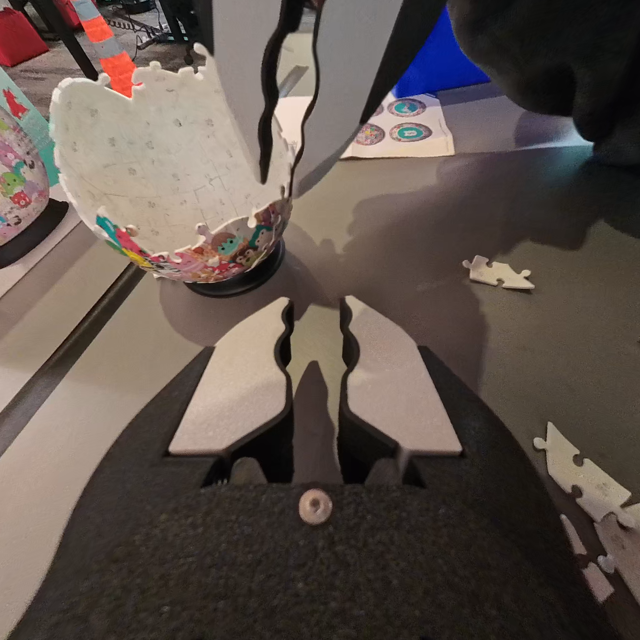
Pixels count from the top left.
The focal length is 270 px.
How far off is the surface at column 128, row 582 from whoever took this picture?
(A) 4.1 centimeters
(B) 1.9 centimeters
(A)

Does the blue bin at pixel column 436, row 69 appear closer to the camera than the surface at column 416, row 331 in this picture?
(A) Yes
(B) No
(B)

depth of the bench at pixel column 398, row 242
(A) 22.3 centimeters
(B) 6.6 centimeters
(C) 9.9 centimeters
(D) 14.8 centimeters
(A)

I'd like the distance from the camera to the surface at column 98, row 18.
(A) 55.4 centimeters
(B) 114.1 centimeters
(B)

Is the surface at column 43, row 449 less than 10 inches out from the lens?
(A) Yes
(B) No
(A)

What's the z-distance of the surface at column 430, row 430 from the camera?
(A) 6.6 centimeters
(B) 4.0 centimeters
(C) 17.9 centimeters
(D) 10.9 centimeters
(A)

